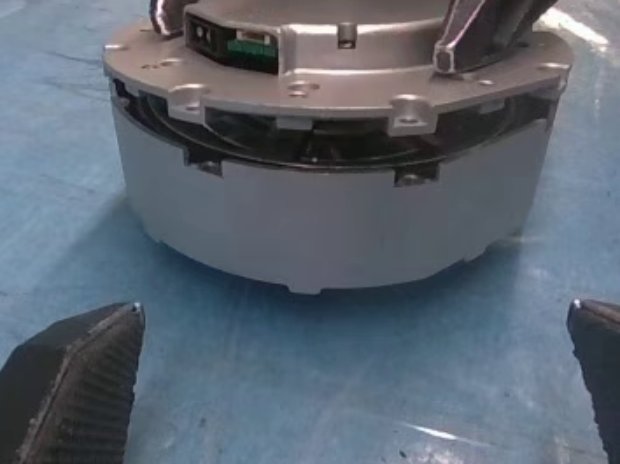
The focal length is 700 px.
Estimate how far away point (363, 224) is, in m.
0.117
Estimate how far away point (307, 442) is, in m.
0.115
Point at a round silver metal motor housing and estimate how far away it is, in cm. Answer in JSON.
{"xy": [302, 154], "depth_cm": 11.2}
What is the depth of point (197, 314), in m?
0.137
